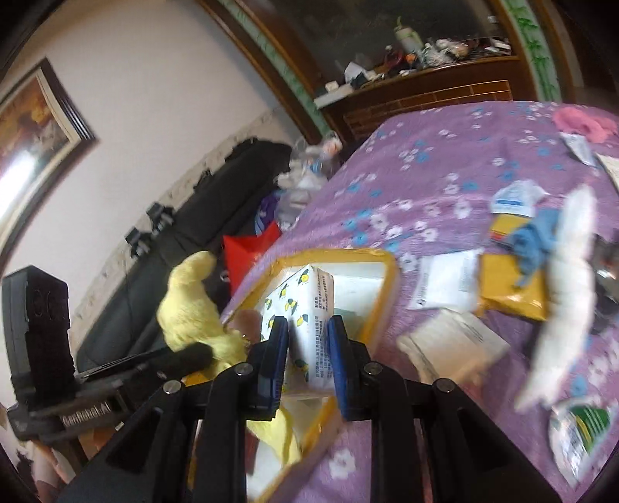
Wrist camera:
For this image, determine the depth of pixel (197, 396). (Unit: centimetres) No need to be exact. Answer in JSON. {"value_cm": 7}
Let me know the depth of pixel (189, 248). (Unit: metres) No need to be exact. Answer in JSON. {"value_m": 1.05}
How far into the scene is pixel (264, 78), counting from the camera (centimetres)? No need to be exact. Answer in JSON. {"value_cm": 126}
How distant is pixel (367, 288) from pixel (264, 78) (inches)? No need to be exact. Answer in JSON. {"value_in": 66}
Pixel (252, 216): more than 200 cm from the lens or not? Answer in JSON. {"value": false}
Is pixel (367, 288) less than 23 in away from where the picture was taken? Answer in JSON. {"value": true}
